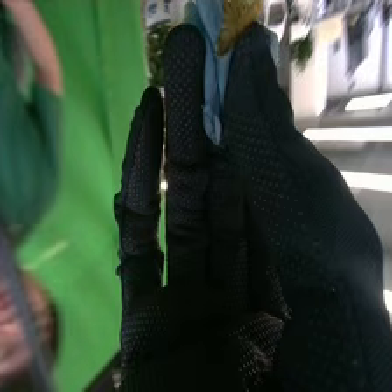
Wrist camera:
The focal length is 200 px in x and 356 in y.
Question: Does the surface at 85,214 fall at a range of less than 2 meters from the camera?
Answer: Yep.

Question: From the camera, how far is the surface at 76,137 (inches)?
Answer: It's 41.8 inches away.

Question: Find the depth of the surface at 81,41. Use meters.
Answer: 1.040 meters, roughly.

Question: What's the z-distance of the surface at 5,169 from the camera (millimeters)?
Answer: The camera is 536 millimeters from the surface at 5,169.

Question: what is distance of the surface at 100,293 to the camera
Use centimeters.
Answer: About 124.9 centimeters from the camera.

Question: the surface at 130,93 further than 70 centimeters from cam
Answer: Yep.

